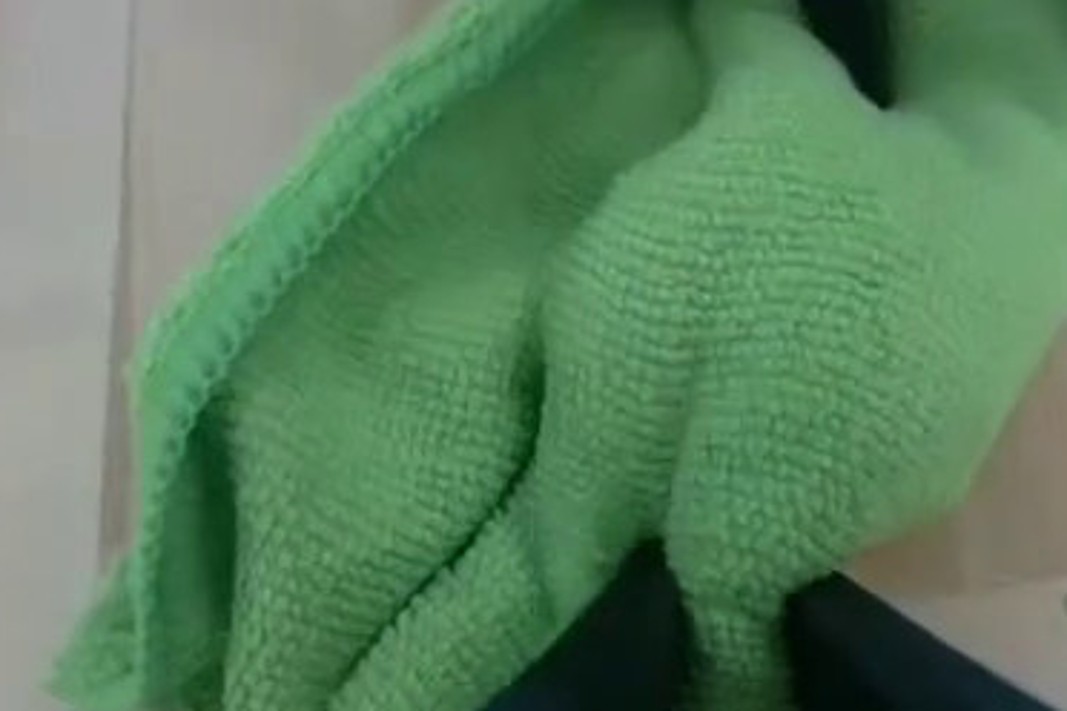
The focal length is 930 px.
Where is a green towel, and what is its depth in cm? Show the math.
Location: (635, 296)
Opposite edges: (275, 192), (974, 468)
Apparent size = √((974 - 275)² + (468 - 192)²) = 752 px
Real size ≈ 9.0 cm
Depth = focal length × real size / apparent size = 930 × 9.0 / 752 = 11.1 cm
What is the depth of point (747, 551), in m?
0.096
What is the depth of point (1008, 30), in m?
0.124
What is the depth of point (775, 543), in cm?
9.6
